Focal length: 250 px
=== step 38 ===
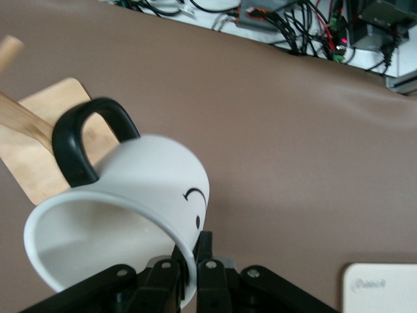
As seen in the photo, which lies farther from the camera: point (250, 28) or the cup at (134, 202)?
I'd go with point (250, 28).
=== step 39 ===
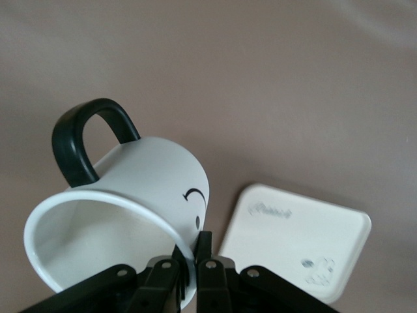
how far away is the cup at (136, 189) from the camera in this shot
Depth: 129 mm.
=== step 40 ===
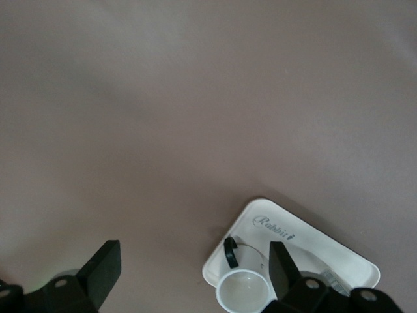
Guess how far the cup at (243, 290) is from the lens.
Approximately 481 mm.
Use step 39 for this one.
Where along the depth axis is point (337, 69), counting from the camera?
450 mm.
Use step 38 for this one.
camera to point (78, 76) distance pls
I'd estimate 438 mm.
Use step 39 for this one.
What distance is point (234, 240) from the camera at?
It's 480 mm away.
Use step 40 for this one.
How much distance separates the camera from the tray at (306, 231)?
Its depth is about 489 mm.
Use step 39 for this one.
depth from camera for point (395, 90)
Somewhere near 484 mm.
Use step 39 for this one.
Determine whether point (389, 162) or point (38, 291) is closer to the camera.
Should be point (38, 291).
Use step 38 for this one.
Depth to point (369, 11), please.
Close to 531 mm.
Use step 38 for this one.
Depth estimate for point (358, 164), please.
569 mm, roughly.
